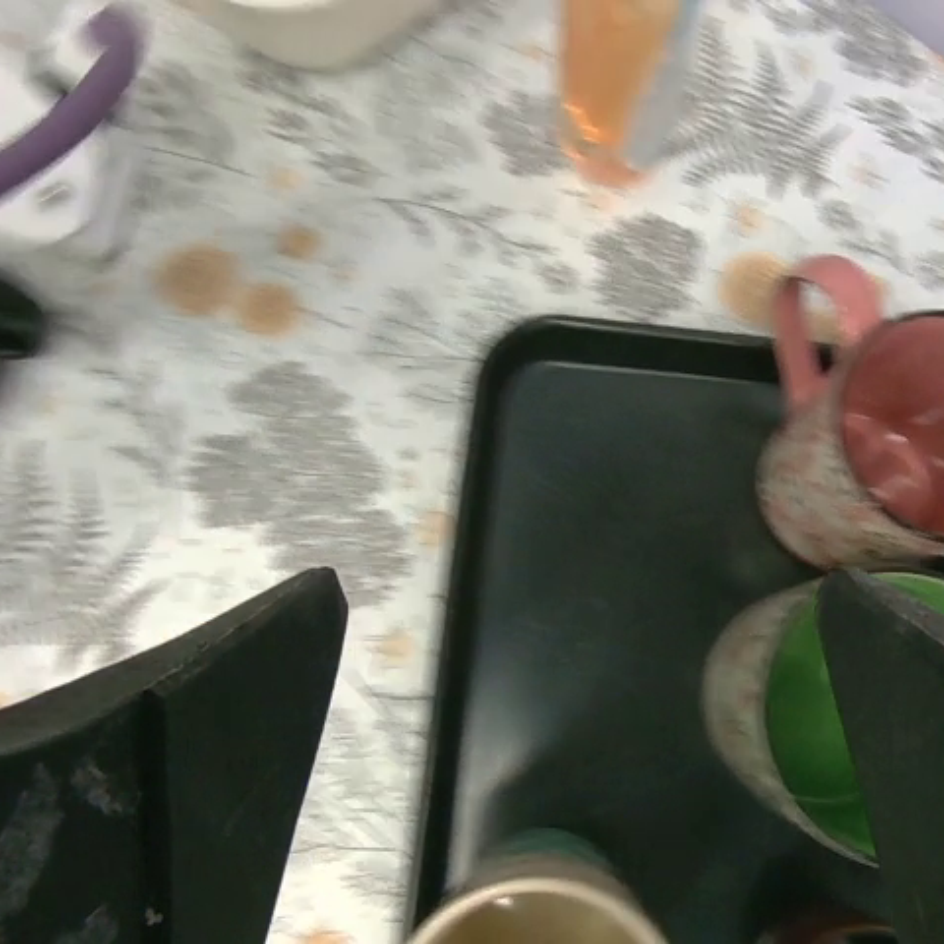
- To push the pink mug at x=915, y=457 off the farther of the photo's left and right edges, which side of it do I poke, left or right?
- Right
- If you counted objects on each side of the photo's vertical midline, which side's count, right or left, would leave out the black tray at x=620, y=551?
- Left
